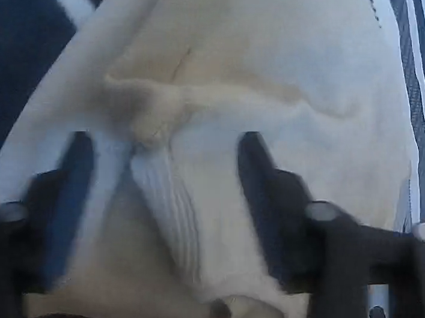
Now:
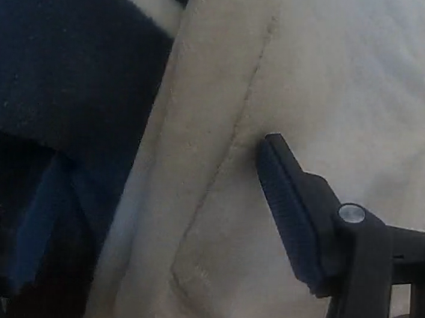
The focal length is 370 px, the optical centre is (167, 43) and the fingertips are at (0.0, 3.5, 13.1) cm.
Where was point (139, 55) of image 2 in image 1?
[42, 36]
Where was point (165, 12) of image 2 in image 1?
[78, 8]
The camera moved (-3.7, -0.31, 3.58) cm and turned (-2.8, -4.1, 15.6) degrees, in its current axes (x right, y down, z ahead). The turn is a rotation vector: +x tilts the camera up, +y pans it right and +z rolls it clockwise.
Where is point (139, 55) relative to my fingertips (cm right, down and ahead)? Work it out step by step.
Same point in image 1: (42, 36)
Lens distortion: small
Without the rotation = (42, 36) rotated by (2.8, 4.1, -15.6) degrees = (71, 48)
Shift in x = 71 - 139 = -68 px
Pixels from centre = 71 - 167 = -96 px
Depth = (focal length · move right - pixels from centre · move ahead) / shift = (370 · (-3.7) - (-96) · 3.58) / (-68) = (-1369 - (-343.68)) / (-68) = -1025.32 / (-68) = 15.1 cm
Right of the camera = (x - centre x) · depth / focal length = (139 - 167) · 15.1 / 370 = -1.1 cm
Down from the camera = (y - centre y) · depth / focal length = (55 - 43) · 15.1 / 370 = 0.5 cm
Offset = (right, down, depth) - fingertips = (-1.1, 0.5, 15.1) - (0.0, 3.5, 13.1) = (-1.1, -3.0, 2.0) cm
Between the fingers? no
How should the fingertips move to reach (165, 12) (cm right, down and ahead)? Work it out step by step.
Same point in image 1: (78, 8)
Lens distortion: small
Without the rotation = (78, 8) rotated by (2.8, 4.1, -15.6) degrees = (97, 12)
Shift in x = 97 - 165 = -68 px
Pixels from centre = 97 - 167 = -70 px
Depth = (focal length · move right - pixels from centre · move ahead) / shift = (370 · (-3.7) - (-70) · 3.58) / (-68) = (-1369 - (-250.6)) / (-68) = -1118.4 / (-68) = 16.4 cm
Right of the camera = (x - centre x) · depth / focal length = (165 - 167) · 16.4 / 370 = -0.1 cm
Down from the camera = (y - centre y) · depth / focal length = (12 - 43) · 16.4 / 370 = -1.4 cm
Offset = (right, down, depth) - fingertips = (-0.1, -1.4, 16.4) - (0.0, 3.5, 13.1) = (-0.1, -4.9, 3.3) cm
Between the fingers? no
